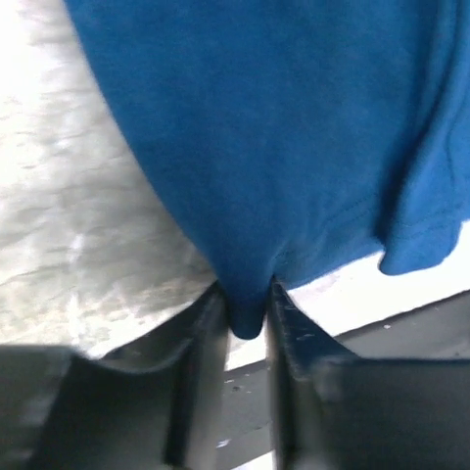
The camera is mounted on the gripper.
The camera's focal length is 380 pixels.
Q: Is the gripper lined up with the navy fabric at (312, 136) to within 3 cm? Reply YES or NO.
A: NO
Q: Advance the TCP 1 cm along its approach direction: would it remain short of the navy fabric? Reply YES or NO.
A: YES
